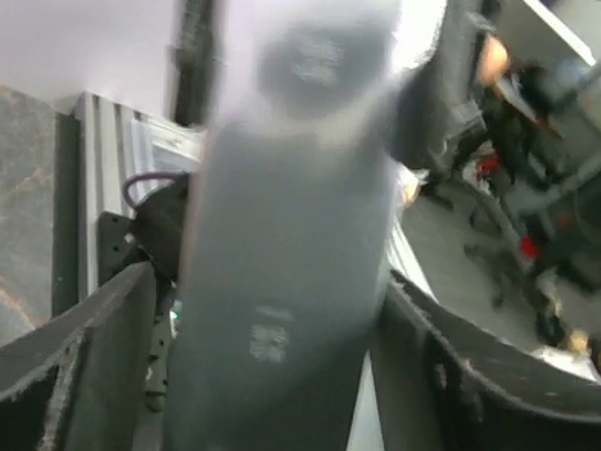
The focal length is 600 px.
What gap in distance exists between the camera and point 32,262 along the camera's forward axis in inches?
20.82

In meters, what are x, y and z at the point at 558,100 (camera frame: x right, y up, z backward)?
(1.489, 0.727, -3.509)

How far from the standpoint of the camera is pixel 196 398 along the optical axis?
0.11m

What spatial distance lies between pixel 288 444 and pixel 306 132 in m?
0.06

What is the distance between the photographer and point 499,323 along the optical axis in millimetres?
2963

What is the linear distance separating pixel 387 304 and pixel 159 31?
0.66 m

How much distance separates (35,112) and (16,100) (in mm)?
25

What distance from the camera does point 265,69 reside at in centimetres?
9.9

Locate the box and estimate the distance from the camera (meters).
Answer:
(302, 211), 0.104 meters

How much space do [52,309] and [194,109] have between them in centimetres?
46.5

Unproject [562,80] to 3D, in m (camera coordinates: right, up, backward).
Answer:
(1.536, 0.858, -3.573)

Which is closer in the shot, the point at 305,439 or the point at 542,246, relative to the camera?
the point at 305,439

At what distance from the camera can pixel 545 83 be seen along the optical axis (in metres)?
3.36

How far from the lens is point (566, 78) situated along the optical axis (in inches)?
144.62

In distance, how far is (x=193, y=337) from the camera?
0.11 meters

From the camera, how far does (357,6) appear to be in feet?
0.31

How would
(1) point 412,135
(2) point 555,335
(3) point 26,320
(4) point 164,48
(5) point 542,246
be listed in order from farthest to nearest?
(5) point 542,246
(2) point 555,335
(4) point 164,48
(3) point 26,320
(1) point 412,135

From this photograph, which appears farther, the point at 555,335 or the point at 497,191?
the point at 497,191
